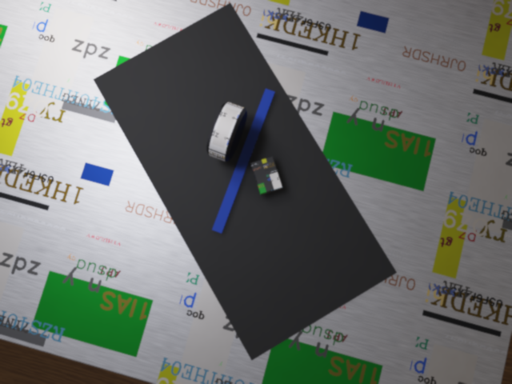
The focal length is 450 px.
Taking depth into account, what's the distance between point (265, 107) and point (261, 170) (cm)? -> Around 10 cm
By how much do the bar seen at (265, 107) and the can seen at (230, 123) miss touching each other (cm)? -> Around 1 cm
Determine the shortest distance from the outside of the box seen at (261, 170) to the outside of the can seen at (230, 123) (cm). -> Around 3 cm
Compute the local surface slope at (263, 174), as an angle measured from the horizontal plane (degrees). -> Around 0°
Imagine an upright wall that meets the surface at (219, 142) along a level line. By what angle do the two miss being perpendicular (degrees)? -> Around 38°
